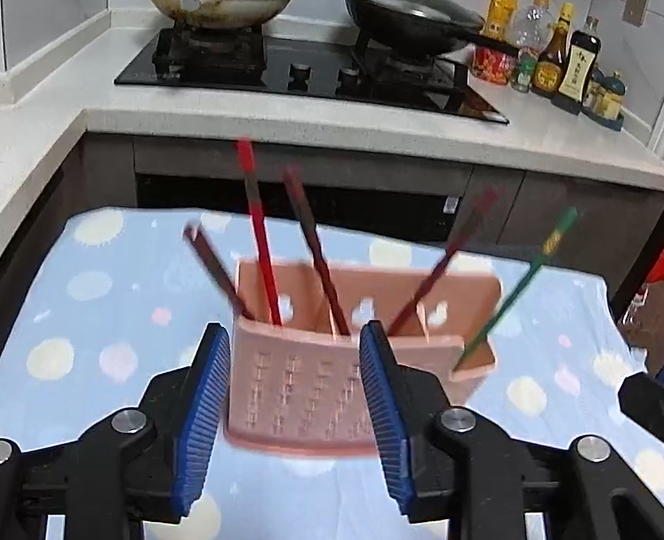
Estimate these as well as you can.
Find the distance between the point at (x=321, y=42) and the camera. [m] 1.105
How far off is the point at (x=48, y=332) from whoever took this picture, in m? 0.365
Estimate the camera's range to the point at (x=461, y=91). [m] 0.922
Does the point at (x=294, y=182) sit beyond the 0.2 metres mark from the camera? Yes
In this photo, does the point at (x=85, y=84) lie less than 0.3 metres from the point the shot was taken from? No
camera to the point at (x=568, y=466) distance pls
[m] 0.071
